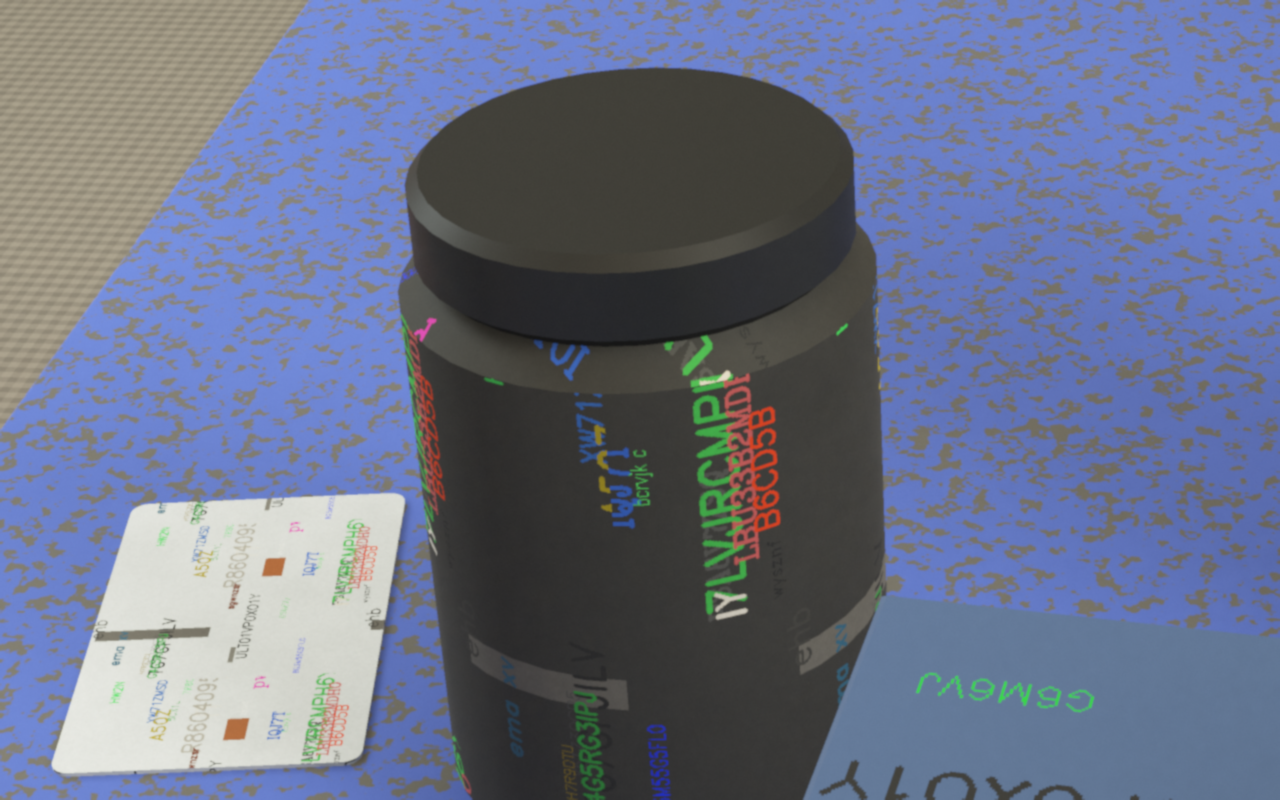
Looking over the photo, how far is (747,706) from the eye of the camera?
17.96 inches

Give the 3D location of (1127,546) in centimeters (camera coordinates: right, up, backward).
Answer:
(9.0, -2.7, -55.0)

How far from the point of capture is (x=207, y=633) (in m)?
0.544

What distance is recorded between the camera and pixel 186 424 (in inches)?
24.09

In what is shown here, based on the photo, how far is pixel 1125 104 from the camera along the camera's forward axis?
0.714 metres

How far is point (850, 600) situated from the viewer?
0.462m

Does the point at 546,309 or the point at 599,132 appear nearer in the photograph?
the point at 546,309

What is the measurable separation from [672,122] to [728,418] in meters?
0.053

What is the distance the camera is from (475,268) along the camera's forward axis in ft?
1.404

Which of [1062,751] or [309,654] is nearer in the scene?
[1062,751]

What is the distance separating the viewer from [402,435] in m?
0.602

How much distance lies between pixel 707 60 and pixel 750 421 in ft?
1.092

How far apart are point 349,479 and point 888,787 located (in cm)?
29.6

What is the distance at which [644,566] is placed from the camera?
0.440m

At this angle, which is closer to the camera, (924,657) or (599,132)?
(924,657)

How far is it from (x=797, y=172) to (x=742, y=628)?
0.227 feet

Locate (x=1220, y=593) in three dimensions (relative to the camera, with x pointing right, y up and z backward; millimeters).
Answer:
(104, -35, -535)
